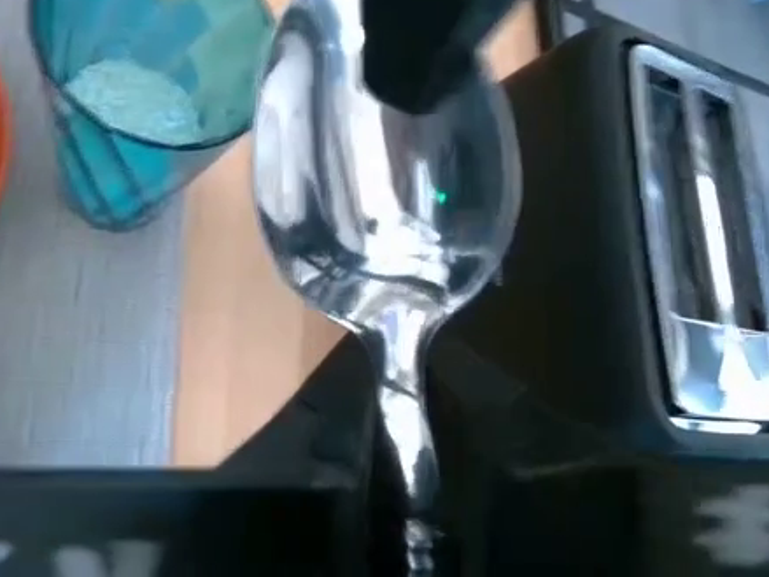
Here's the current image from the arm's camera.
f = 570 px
The gripper's vertical error to the spoon at 380,174, expressed in its own frame, is 3.5 cm up.
The off-center distance of the spoon at 380,174 from the gripper centerline is 0.1 cm to the left.
